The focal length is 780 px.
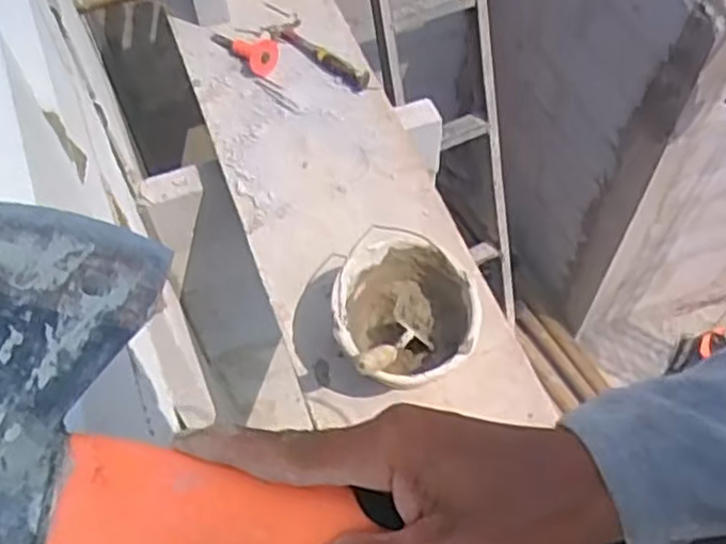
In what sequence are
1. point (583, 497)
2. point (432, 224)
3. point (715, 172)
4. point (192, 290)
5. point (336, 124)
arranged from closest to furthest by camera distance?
point (583, 497) → point (432, 224) → point (336, 124) → point (192, 290) → point (715, 172)

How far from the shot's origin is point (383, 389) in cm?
131.0

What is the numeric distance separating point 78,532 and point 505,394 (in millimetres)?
1096

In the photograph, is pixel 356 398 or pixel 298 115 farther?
pixel 298 115

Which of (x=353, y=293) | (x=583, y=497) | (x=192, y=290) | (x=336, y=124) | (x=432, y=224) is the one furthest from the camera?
(x=192, y=290)

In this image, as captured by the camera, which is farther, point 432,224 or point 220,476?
point 432,224

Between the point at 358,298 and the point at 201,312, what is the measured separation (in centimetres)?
101.4

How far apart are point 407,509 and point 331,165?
1.374 m

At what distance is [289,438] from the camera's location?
0.282 m

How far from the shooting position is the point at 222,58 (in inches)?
72.34

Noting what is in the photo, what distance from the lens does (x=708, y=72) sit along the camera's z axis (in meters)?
1.989

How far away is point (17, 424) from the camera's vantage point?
0.267 m

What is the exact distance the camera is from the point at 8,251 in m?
0.267

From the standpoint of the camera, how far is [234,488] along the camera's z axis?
284mm

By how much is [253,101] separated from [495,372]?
83.3 centimetres

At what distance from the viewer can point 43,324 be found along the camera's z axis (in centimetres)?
27.0

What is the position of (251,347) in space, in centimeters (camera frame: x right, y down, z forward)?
(-35.3, 23.8, 245.7)

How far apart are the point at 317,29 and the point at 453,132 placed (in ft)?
2.645

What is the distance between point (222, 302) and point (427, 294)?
101.8cm

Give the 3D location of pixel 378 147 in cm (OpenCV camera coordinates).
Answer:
(3.2, -25.9, 161.5)

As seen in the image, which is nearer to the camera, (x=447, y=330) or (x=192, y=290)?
(x=447, y=330)

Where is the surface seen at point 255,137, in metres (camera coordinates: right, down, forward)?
(-0.231, -0.291, 1.672)

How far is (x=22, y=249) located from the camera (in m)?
0.268
